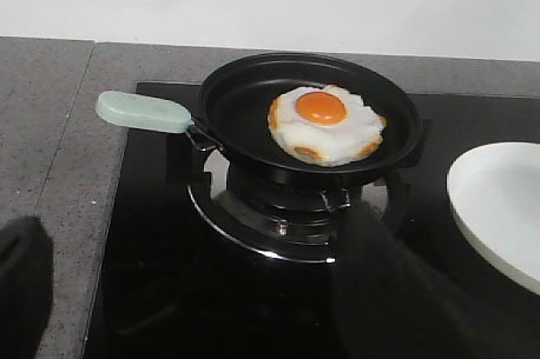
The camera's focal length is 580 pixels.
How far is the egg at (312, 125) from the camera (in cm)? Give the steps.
Physical size ≈ 8.9 cm
Opposite edges: (269, 125), (384, 125)
Apparent size = 384 − 269 = 115 px
Depth = focal length × physical size / apparent size = 580 × 8.9 / 115 = 44.9 cm
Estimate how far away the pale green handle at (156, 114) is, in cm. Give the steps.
Physical size ≈ 6.5 cm
Opposite edges: (96, 104), (192, 120)
Apparent size = √((192 − 96)² + (120 − 104)²) = 97 px
Depth = focal length × physical size / apparent size = 580 × 6.5 / 97 = 38.9 cm
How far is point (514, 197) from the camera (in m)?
0.49
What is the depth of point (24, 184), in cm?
48.0
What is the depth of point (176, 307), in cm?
38.1
